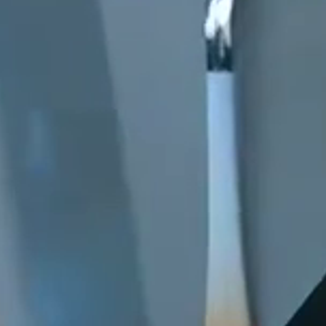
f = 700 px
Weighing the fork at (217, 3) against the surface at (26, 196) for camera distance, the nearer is the fork at (217, 3).
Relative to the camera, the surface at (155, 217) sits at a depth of 14.8 cm.
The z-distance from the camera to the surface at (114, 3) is 14.3 cm.
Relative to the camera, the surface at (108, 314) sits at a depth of 15.3 cm.
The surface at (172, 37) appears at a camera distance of 14.0 cm.
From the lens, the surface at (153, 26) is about 14.1 cm away.
